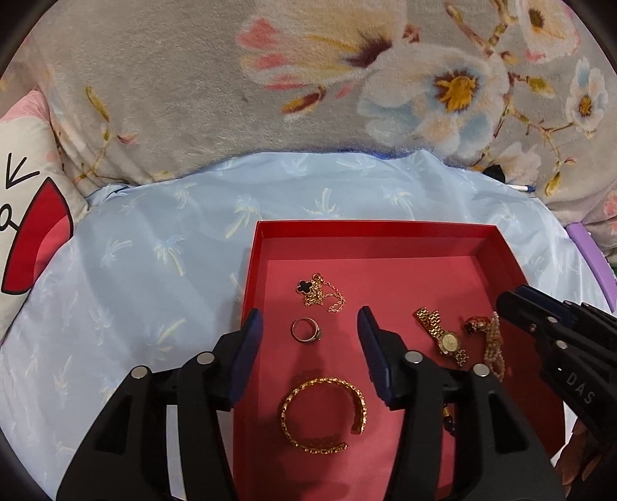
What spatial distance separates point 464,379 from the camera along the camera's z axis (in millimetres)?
63

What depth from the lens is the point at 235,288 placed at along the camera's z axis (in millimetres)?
198

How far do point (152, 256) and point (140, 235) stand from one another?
0.136 ft

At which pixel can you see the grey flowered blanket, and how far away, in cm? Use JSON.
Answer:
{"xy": [174, 96], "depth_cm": 21.0}

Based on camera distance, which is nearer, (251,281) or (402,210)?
(251,281)

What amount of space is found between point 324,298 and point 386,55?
263 mm

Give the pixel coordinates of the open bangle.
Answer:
(323,414)

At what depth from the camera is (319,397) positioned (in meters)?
0.14

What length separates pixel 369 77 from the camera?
0.21 meters

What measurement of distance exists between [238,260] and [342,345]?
120 millimetres

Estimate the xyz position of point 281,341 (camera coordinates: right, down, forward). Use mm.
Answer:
(-21, 69, 171)

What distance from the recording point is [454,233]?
198 millimetres

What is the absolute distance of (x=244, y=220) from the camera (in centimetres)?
24.0

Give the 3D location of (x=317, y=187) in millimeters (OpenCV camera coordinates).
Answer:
(10, -71, 261)

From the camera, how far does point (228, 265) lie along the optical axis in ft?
0.69

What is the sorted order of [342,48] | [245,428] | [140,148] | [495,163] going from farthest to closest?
[495,163] → [140,148] → [342,48] → [245,428]

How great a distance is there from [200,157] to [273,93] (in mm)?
142

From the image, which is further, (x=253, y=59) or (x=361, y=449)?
(x=253, y=59)

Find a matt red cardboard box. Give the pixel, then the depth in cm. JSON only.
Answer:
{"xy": [370, 231], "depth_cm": 19.7}

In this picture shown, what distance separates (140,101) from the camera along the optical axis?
0.20m
